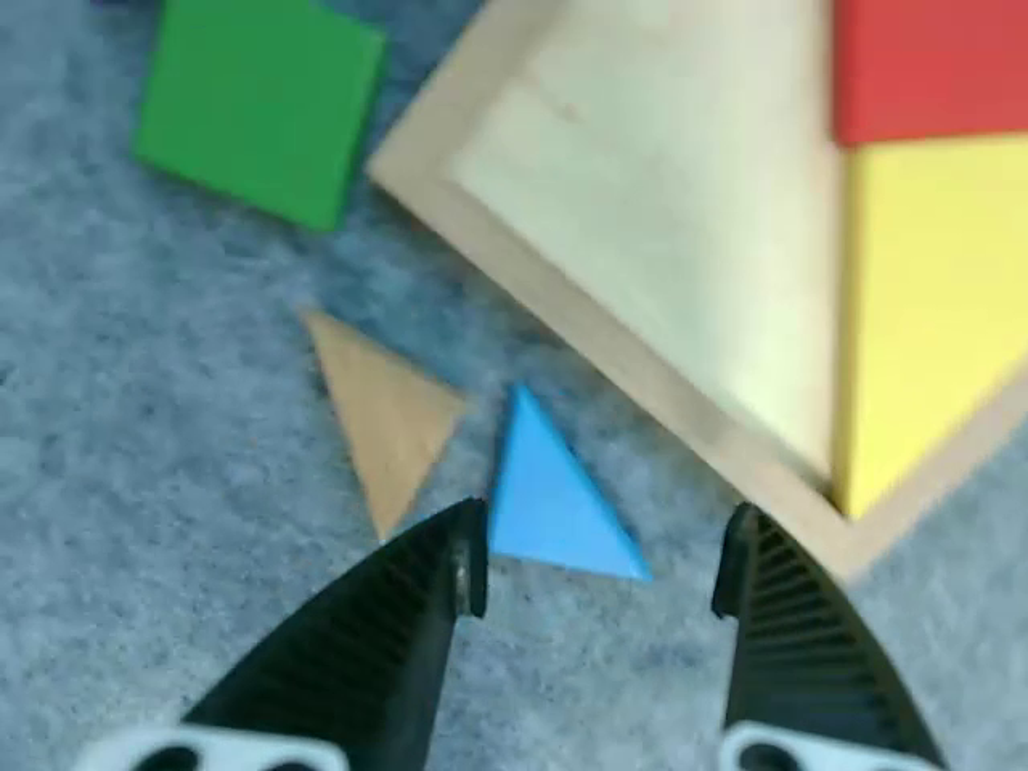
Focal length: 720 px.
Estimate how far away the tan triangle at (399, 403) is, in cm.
13.8
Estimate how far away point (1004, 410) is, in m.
0.135
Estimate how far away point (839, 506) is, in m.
0.143
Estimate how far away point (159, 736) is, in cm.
7.1
